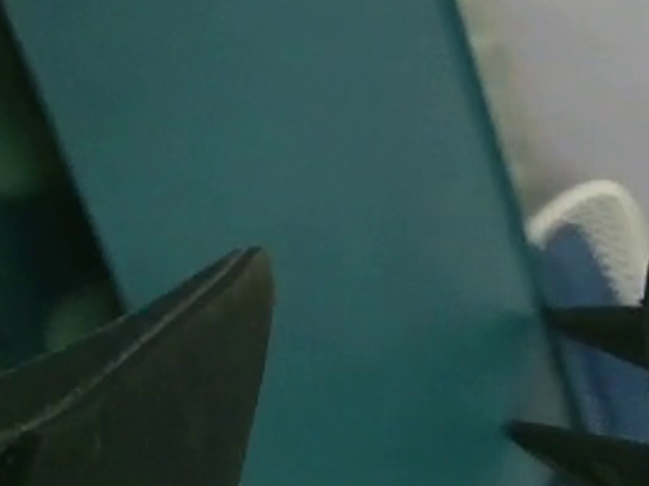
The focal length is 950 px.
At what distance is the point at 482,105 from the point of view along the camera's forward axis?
1.484 ft

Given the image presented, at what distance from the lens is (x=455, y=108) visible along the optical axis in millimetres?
435

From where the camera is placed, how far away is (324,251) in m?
0.357

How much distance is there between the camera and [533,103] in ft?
2.766

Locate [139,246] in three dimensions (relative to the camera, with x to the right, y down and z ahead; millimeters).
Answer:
(-53, 0, 294)

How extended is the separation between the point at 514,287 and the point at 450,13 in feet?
0.444

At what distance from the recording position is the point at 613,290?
2.581ft

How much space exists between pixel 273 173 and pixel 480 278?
0.135 m

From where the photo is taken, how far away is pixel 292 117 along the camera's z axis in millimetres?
351

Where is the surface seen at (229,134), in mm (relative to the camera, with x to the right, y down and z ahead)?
(-30, -37, 326)

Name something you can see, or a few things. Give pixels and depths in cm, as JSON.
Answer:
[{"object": "teal rectangular lidded box", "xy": [256, 207], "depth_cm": 33.3}]

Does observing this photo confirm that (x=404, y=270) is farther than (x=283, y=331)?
Yes

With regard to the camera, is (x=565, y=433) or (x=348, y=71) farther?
(x=565, y=433)

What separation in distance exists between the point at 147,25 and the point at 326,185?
9.3 centimetres

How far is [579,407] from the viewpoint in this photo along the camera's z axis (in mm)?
496

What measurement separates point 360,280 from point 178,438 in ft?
0.853

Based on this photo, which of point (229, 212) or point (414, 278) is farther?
point (414, 278)

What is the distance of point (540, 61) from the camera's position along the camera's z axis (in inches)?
32.49
